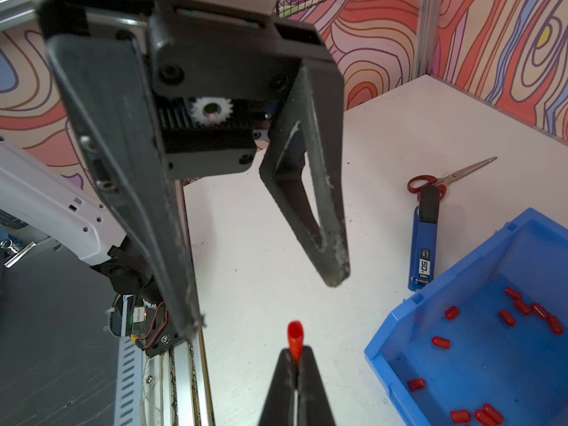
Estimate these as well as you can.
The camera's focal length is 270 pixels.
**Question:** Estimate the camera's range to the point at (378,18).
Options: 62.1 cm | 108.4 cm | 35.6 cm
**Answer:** 62.1 cm

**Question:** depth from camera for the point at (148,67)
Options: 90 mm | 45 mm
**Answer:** 90 mm

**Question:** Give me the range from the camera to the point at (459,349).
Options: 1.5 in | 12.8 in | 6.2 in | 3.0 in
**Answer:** 12.8 in

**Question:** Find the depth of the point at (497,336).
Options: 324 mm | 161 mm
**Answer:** 324 mm

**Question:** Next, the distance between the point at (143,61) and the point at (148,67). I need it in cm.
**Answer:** 0.2 cm

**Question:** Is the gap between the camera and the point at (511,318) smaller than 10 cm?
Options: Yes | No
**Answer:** No

